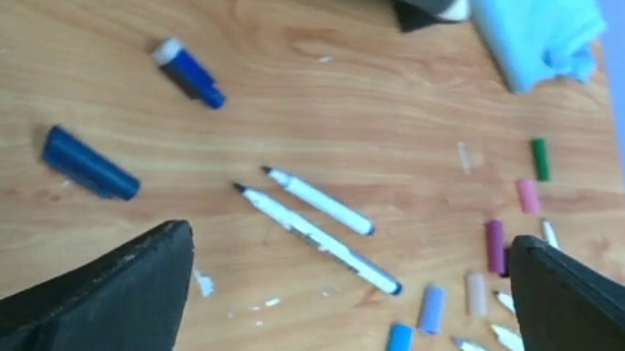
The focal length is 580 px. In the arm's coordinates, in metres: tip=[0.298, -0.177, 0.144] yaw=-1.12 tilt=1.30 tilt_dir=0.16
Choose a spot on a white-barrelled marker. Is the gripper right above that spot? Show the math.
White-barrelled marker: at (291, 182)
Where the gripper would land: (112, 277)
Offset right in the picture ≈ 0.087 m
Offset up in the picture ≈ 0.060 m
Picture right, in the arm's axes = (cos(yaw), sin(yaw)) = (cos(-1.12), sin(-1.12)) = (0.436, -0.900)
Picture up, in the arm's axes = (-sin(yaw), cos(yaw)) = (0.900, 0.436)
Move = offset right × picture right + offset up × picture up = 0.087 × (0.436, -0.900) + 0.060 × (0.900, 0.436) = (0.092, -0.052) m
Goal = tip + move = (0.298, -0.177) + (0.092, -0.052) = (0.390, -0.229) m
Length of the move = √(0.092² + (-0.052)²) = 0.106 m
Lined up (within 0.02 m)? 0.106 ≥ 0.02, so no
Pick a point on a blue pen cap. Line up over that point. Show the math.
Blue pen cap: at (67, 156)
Where the gripper would land: (112, 277)
Offset right in the picture ≈ -0.030 m
Offset up in the picture ≈ 0.044 m
Picture right, in the arm's axes = (cos(yaw), sin(yaw)) = (cos(-1.12), sin(-1.12)) = (0.436, -0.900)
Picture up, in the arm's axes = (-sin(yaw), cos(yaw)) = (0.900, 0.436)
Move = offset right × picture right + offset up × picture up = -0.030 × (0.436, -0.900) + 0.044 × (0.900, 0.436) = (0.027, 0.046) m
Goal = tip + move = (0.298, -0.177) + (0.027, 0.046) = (0.325, -0.131) m
Length of the move = √(0.027² + 0.046²) = 0.053 m
Lined up to begin with (within 0.02 m)? 0.053 ≥ 0.02, so no
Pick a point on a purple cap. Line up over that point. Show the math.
Purple cap: at (436, 296)
Where the gripper would land: (112, 277)
Offset right in the picture ≈ 0.219 m
Offset up in the picture ≈ 0.010 m, ignoring height (the point only appears below the landing spot because of the viewpoint)
Picture right, in the arm's axes = (cos(yaw), sin(yaw)) = (cos(-1.12), sin(-1.12)) = (0.436, -0.900)
Picture up, in the arm's axes = (-sin(yaw), cos(yaw)) = (0.900, 0.436)
Move = offset right × picture right + offset up × picture up = 0.219 × (0.436, -0.900) + 0.010 × (0.900, 0.436) = (0.104, -0.193) m
Goal = tip + move = (0.298, -0.177) + (0.104, -0.193) = (0.402, -0.370) m
Length of the move = √(0.104² + (-0.193)²) = 0.219 m
Lined up to begin with (within 0.02 m)? 0.219 ≥ 0.02, so no
